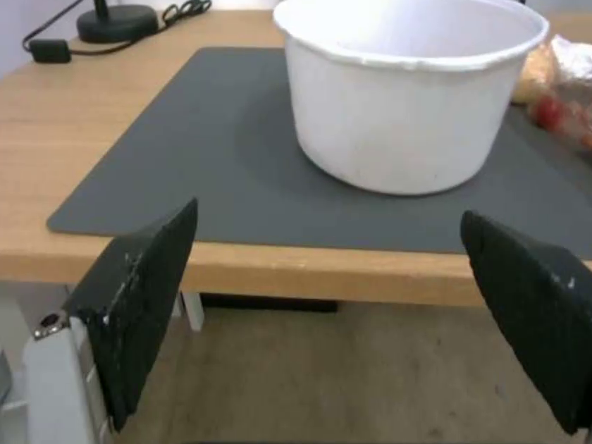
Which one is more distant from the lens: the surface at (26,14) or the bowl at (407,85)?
Looks like the surface at (26,14).

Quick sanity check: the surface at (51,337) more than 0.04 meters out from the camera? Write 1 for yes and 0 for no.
1

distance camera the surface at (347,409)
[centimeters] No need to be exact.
Roughly 99 centimeters from the viewpoint.

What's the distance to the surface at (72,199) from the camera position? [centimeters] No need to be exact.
It's roughly 30 centimeters from the lens.

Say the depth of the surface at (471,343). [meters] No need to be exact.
Approximately 1.12 meters.

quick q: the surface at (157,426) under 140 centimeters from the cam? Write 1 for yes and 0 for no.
1

